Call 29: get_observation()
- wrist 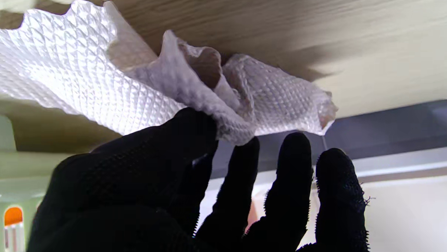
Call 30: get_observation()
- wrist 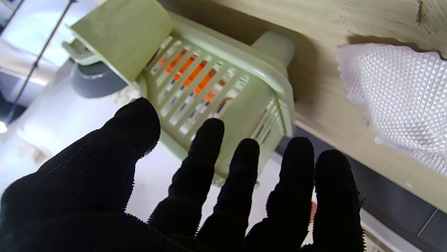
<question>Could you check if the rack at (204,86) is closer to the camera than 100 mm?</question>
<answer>no</answer>
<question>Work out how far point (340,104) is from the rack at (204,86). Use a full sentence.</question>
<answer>The Euclidean distance from point (340,104) to the rack at (204,86) measures 211 mm.</answer>
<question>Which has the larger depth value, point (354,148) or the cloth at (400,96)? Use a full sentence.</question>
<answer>When point (354,148) and the cloth at (400,96) are compared by camera distance, the farther is point (354,148).</answer>
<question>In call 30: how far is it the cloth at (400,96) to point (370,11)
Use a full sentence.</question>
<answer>Point (370,11) lies at a distance from the cloth at (400,96) of about 79 mm.</answer>
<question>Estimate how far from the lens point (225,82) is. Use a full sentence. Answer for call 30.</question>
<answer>Point (225,82) appears at a camera distance of 248 mm.</answer>
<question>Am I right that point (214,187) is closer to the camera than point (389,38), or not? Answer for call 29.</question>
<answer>no</answer>
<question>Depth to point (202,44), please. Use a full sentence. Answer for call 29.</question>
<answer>The distance between the lens and point (202,44) is 109 mm.</answer>
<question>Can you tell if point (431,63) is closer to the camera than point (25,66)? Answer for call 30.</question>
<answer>yes</answer>
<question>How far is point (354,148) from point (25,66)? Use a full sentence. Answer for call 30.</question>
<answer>The distance separating point (354,148) and point (25,66) is roughly 3239 mm.</answer>
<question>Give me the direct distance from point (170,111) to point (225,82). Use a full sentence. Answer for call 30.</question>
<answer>The straight-line distance between point (170,111) and point (225,82) is 78 mm.</answer>
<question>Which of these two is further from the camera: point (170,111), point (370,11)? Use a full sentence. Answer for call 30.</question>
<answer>Between point (170,111) and point (370,11), the greater distance from the camera belongs to point (170,111).</answer>
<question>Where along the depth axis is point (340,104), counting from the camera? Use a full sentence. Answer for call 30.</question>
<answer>The distance from the camera to point (340,104) is 316 mm.</answer>
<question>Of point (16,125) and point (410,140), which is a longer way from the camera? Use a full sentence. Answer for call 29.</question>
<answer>Of point (16,125) and point (410,140), the camera is farther from point (410,140).</answer>
